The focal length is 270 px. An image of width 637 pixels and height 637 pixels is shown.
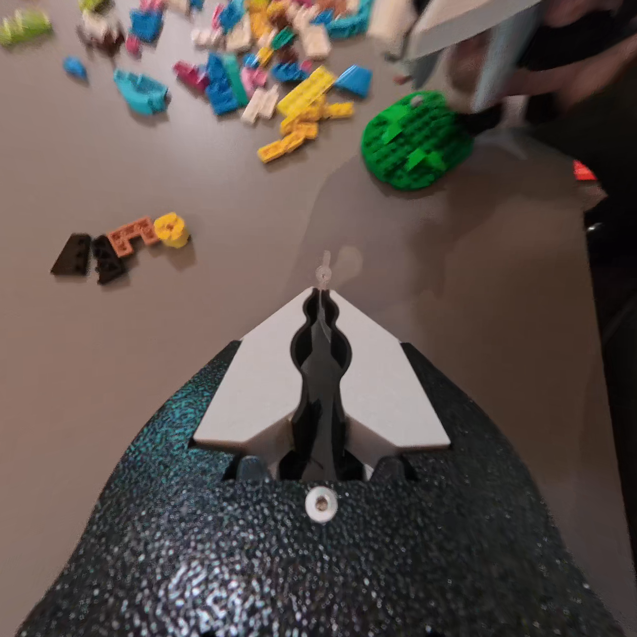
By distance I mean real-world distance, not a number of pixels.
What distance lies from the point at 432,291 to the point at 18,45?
1.028ft

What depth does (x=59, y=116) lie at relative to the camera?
16.8cm

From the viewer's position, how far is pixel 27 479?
12.9 centimetres

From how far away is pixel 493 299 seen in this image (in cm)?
17.8

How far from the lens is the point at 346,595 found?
0.130 feet

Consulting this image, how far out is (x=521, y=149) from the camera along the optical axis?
0.675ft

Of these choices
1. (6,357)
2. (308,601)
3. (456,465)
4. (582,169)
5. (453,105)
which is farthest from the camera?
(582,169)

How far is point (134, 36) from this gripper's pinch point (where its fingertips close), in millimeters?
222

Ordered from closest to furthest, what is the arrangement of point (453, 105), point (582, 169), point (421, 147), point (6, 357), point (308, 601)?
point (308, 601) → point (6, 357) → point (453, 105) → point (421, 147) → point (582, 169)

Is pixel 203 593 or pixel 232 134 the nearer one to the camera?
pixel 203 593

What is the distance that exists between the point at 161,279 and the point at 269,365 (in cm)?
11.0

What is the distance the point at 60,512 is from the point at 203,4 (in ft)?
1.088

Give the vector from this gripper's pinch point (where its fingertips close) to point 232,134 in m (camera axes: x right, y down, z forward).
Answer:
(-0.058, -0.109, 0.028)

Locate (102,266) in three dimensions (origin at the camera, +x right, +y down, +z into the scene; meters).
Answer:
(-0.122, -0.029, 0.151)

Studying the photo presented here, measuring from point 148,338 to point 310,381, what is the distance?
93 millimetres

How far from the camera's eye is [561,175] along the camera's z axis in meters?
0.205

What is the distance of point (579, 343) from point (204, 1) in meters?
0.361

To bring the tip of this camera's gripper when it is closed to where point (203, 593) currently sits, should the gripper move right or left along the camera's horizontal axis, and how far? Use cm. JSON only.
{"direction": "left", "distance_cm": 1.7}

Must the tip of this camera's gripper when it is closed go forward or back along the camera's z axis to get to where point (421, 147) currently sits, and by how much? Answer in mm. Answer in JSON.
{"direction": "forward", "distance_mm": 31}

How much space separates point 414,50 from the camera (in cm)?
7.2

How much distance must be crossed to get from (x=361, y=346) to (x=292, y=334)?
26mm

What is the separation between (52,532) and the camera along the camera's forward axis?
12.5cm

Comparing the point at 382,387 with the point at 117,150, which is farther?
the point at 117,150

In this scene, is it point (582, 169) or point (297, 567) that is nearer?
point (297, 567)

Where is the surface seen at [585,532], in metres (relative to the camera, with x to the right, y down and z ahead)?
(0.152, 0.122, 0.153)

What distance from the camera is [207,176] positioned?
172mm

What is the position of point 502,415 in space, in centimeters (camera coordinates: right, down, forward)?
(11.1, 5.9, 16.2)
